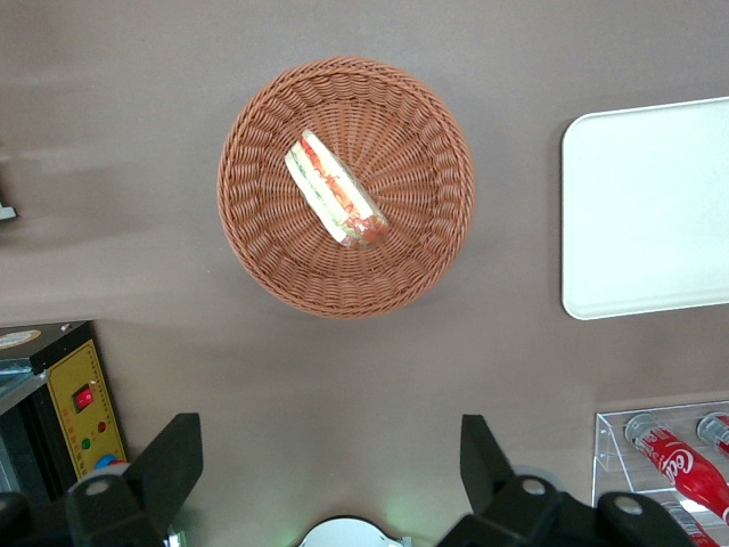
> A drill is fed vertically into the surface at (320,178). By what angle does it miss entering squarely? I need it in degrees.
43
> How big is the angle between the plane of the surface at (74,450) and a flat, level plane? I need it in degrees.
87
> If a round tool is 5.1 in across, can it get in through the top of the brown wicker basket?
Yep
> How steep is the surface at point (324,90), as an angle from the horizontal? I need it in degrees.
63
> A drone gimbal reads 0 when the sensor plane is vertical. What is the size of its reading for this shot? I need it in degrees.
75
